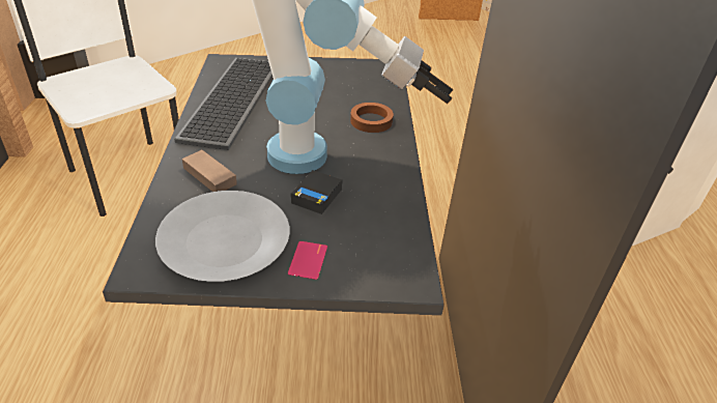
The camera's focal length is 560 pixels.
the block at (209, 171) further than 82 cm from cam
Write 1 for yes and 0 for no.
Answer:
1
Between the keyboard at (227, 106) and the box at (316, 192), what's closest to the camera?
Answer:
box
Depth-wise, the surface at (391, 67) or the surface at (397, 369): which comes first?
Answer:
surface at (391, 67)
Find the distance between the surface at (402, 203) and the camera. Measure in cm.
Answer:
115.3
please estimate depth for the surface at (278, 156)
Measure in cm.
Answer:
119.3
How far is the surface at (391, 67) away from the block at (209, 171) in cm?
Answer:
42.7
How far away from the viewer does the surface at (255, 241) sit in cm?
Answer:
103.5
